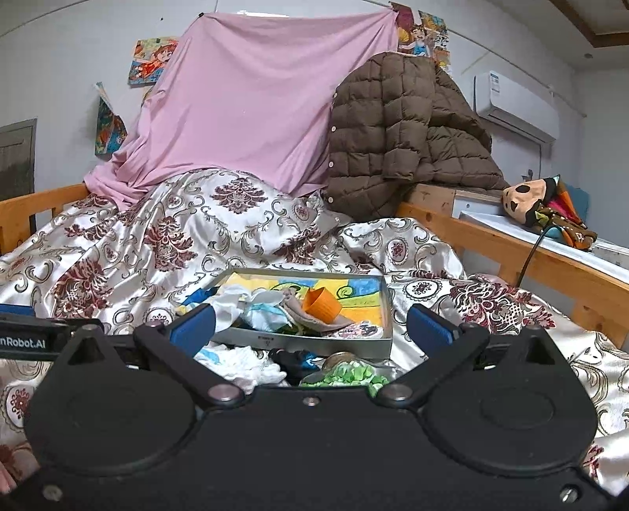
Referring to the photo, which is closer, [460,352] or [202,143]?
[460,352]

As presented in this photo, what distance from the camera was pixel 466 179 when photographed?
0.79m

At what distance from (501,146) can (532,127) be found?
30.3 centimetres

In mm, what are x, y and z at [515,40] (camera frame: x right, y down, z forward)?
(1543, -1575, 1408)

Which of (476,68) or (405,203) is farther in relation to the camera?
(476,68)

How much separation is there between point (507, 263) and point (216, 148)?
1.05 metres

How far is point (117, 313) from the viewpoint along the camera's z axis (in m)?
0.38

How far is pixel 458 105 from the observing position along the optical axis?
81.1cm

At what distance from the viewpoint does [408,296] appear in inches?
21.19

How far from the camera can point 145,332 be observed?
0.08 metres

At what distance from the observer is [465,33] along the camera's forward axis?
1315 millimetres

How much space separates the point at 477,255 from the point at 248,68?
1.11m

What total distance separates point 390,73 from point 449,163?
0.37m

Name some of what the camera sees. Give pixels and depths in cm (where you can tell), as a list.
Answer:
- brown quilted jacket (397, 133)
- grey metal tray (314, 346)
- pink sheet (251, 102): 108.8 cm
- plush toy (542, 204): 57.0 cm
- orange band (322, 304)
- white knitted cloth (240, 363)

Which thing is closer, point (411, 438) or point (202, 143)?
point (411, 438)

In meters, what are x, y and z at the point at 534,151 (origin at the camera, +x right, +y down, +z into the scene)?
(1.661, -0.709, 1.651)

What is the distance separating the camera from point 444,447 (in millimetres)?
40

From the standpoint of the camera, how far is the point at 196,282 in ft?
1.88
